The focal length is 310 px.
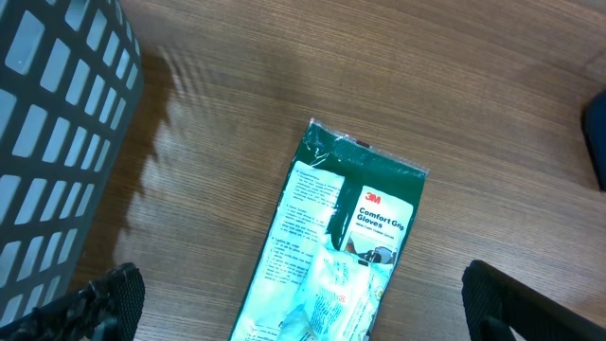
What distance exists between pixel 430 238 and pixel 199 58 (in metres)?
0.304

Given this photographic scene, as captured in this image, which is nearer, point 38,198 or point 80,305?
point 80,305

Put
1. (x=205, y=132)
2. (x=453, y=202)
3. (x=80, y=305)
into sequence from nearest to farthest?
(x=80, y=305) → (x=205, y=132) → (x=453, y=202)

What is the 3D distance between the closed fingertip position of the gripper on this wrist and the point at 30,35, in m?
0.157

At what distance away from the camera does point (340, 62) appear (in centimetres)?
33.2

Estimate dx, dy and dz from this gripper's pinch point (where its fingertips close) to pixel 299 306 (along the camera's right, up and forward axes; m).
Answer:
(-0.003, -0.088, 0.181)

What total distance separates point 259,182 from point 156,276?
0.129 metres

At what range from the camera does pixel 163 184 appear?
0.294 metres

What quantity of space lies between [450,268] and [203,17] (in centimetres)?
36.9

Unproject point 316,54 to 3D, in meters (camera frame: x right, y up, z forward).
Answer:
(0.014, 0.125, 0.329)

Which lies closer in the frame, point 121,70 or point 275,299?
point 121,70

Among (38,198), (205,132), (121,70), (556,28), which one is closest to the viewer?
(38,198)

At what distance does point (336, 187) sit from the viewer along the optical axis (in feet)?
0.984

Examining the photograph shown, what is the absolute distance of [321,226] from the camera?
29.4cm

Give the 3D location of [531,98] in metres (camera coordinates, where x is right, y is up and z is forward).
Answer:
(0.269, 0.086, 0.359)

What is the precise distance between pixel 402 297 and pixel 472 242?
0.098 metres

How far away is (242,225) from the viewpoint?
299mm

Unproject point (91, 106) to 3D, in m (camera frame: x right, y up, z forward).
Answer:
(-0.141, 0.043, 0.202)

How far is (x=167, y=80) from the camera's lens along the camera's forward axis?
0.306m

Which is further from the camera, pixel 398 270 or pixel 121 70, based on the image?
pixel 398 270

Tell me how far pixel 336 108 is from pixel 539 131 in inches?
9.56

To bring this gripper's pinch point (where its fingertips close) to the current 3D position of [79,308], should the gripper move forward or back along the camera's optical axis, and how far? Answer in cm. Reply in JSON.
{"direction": "back", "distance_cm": 2.8}

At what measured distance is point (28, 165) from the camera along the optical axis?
15.9 centimetres

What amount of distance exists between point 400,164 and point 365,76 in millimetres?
103

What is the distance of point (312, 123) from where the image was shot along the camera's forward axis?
31.0cm

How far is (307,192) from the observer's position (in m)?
0.296

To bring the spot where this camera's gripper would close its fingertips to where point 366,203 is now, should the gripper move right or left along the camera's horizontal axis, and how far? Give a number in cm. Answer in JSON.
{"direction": "right", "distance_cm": 6.3}
